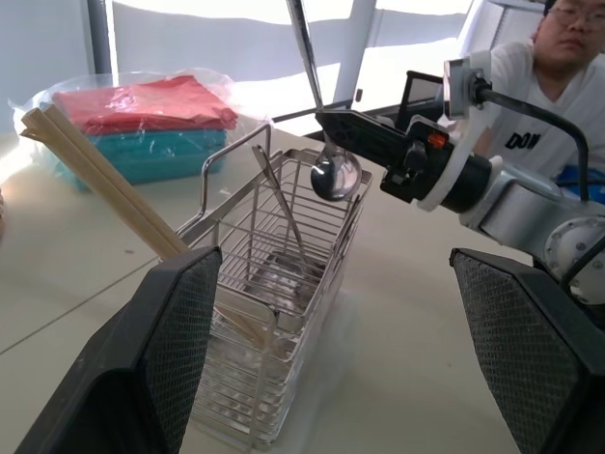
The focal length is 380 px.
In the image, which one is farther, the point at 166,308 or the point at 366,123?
the point at 366,123

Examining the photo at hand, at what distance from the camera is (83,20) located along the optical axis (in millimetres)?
865

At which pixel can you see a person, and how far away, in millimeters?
[563, 55], 886 millimeters

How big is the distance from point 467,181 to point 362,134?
81 mm

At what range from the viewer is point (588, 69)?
925 millimetres

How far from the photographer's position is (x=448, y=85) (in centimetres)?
25.3

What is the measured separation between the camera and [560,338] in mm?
61

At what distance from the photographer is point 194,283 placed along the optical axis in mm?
82

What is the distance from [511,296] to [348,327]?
306 mm

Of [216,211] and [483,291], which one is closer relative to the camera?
[483,291]

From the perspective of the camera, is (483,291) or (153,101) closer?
(483,291)

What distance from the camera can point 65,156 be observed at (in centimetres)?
15.3

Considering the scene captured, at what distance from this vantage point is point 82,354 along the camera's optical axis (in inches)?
2.42

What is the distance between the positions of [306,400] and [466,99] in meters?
0.247

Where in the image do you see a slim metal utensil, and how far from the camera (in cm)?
(281, 204), 29.9 cm

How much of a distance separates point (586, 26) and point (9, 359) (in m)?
1.164

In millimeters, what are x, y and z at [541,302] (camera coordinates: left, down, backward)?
(-43, 14, -68)

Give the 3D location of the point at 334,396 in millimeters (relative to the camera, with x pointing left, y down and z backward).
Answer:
(-26, 135, -304)

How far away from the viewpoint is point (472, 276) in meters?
0.093
